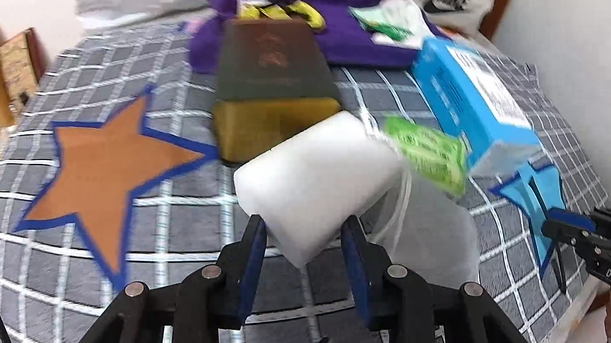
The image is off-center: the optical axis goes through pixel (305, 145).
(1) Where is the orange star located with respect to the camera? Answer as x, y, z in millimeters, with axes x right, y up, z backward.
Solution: -151, -4, -166
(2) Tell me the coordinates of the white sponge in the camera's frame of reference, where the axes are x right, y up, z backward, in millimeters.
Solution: 12, -7, -118
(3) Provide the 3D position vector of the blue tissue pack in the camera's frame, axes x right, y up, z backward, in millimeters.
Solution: 146, 48, -189
